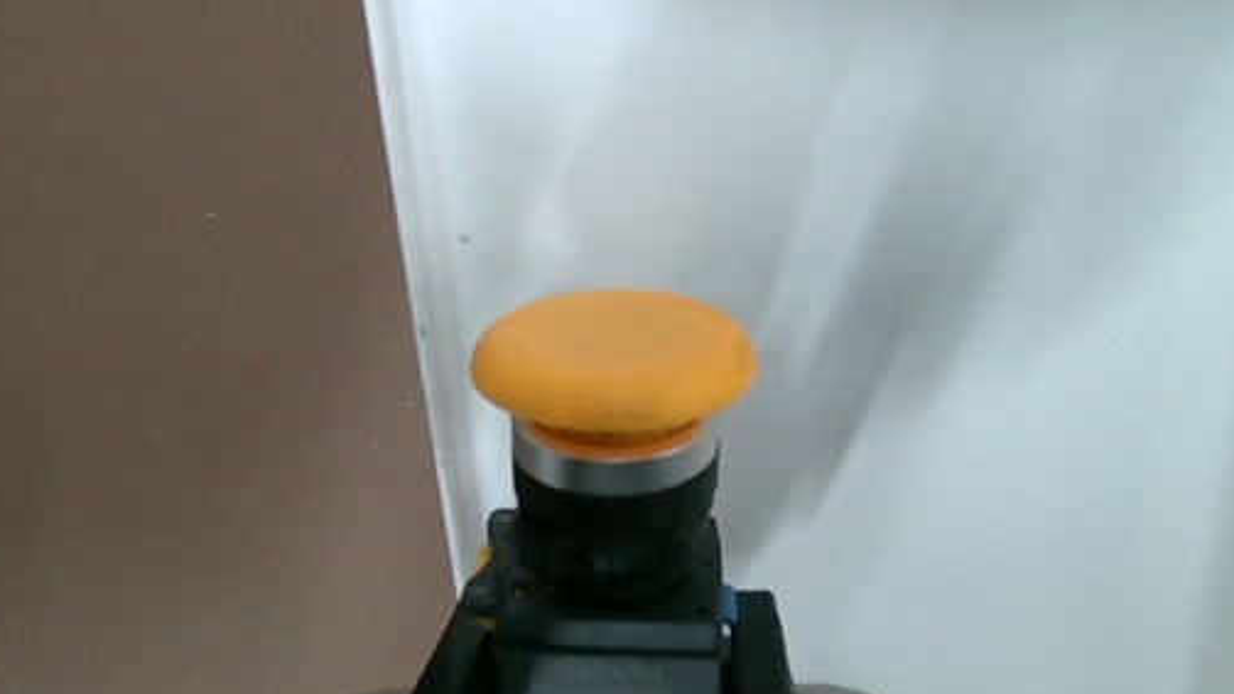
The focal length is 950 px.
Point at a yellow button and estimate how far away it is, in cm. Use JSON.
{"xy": [619, 366], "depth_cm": 13.6}
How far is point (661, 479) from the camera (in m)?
0.136
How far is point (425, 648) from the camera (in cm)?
42.5
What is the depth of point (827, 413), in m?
0.260
